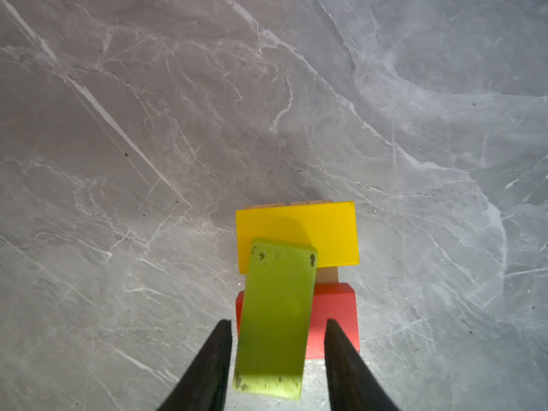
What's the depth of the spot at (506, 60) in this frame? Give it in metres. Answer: 0.173 m
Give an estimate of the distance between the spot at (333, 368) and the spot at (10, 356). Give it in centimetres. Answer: 24.5 cm
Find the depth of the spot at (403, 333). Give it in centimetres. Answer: 17.3 cm
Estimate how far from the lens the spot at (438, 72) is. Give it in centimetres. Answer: 17.4 cm
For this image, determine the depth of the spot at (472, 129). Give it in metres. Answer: 0.173 m
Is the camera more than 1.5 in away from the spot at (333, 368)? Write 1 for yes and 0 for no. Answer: 1
